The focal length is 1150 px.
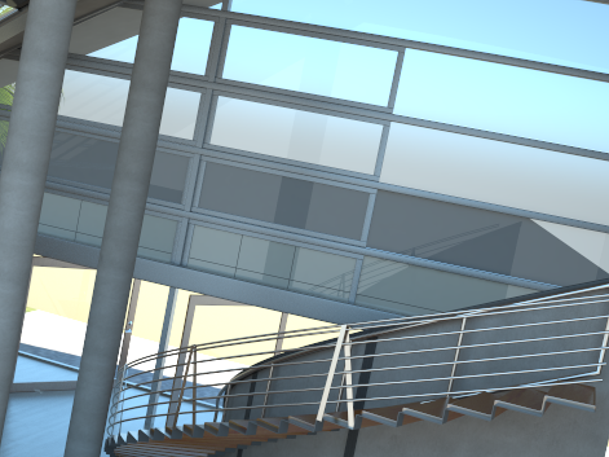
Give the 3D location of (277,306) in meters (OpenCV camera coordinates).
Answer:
(-0.36, 1.03, 15.14)

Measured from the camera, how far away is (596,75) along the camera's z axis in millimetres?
14738

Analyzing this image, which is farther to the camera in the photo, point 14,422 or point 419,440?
point 14,422

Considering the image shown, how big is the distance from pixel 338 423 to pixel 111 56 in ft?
27.8

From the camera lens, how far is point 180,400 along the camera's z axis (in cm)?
1042

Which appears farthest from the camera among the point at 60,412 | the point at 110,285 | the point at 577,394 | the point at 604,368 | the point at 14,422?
the point at 60,412

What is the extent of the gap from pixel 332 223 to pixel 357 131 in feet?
4.10

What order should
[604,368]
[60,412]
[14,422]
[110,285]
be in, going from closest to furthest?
[604,368], [110,285], [14,422], [60,412]

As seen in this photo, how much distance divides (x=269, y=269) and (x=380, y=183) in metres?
1.89

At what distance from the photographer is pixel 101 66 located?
16.0 metres

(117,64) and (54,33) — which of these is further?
(117,64)

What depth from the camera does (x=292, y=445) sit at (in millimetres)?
11120

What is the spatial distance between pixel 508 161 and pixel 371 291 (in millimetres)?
2437

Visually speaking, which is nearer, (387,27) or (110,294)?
(110,294)

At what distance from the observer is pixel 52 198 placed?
53.5 feet

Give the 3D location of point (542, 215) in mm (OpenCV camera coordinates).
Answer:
(3026, -160, 14866)

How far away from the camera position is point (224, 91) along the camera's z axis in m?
15.5

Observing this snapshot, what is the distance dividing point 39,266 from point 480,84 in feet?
21.4

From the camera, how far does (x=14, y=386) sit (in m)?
16.0

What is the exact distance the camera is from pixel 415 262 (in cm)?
1507

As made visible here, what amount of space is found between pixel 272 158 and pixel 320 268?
1.60 m

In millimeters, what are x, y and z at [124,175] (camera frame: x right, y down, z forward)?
(-1832, -540, 11617)

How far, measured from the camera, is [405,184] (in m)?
15.1
